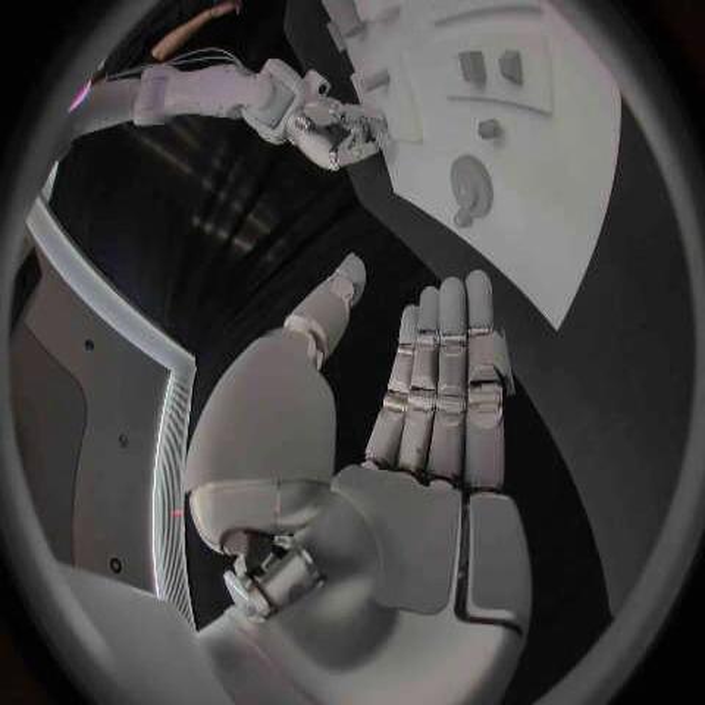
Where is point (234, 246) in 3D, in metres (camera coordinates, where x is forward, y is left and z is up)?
(0.761, 0.542, 0.392)

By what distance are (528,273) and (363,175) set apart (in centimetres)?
43.8

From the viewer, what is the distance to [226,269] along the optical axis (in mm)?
824

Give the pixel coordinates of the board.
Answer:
[575,176]

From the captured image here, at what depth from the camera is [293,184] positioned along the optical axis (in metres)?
0.670

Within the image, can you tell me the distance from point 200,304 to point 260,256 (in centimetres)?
43.1

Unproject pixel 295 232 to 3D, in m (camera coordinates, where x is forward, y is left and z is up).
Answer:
(0.825, 0.266, 0.441)

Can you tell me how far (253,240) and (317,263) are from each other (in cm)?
31.2

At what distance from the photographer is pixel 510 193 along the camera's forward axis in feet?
0.359

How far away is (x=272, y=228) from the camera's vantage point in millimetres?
773

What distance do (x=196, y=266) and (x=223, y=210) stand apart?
28.1cm

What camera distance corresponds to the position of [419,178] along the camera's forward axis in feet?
0.756

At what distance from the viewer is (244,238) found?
758mm

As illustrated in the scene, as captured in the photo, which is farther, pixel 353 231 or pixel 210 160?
pixel 353 231

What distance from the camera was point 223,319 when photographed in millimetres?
1019

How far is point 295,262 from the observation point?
90.7 cm

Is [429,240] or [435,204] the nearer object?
[435,204]
